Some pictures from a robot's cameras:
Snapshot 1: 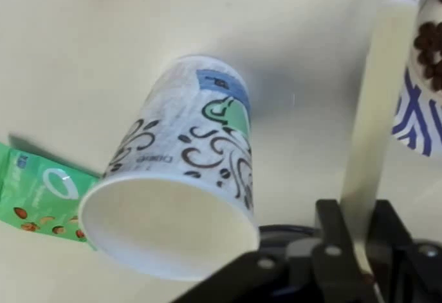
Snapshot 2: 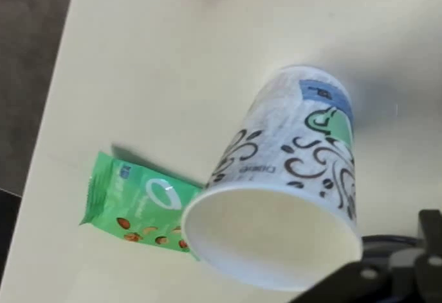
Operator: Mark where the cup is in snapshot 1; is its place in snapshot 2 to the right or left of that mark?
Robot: right
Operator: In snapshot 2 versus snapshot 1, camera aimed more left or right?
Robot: left
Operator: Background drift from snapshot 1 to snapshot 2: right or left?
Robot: right
